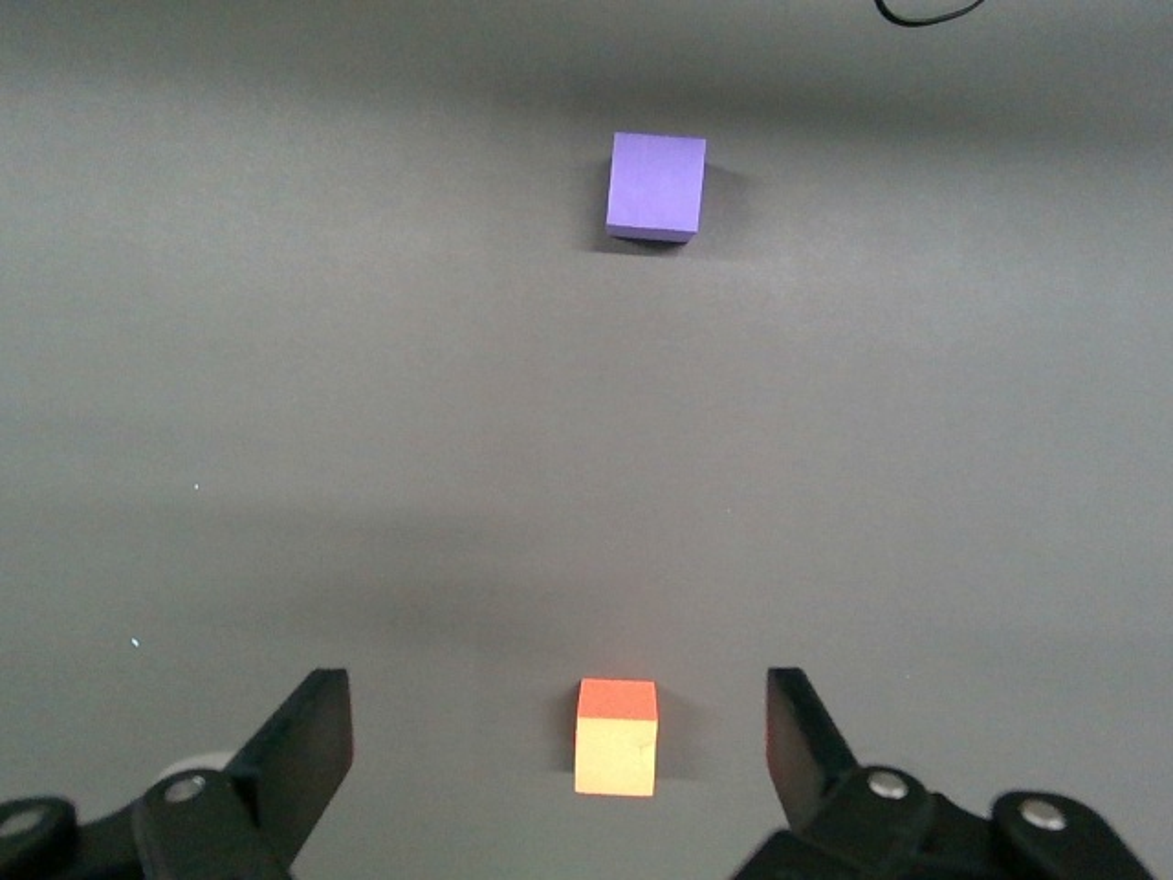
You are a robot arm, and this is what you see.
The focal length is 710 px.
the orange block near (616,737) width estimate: 6.2 cm
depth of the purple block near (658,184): 46.8 cm
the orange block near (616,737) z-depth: 52.9 cm
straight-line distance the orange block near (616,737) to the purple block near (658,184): 39.7 cm
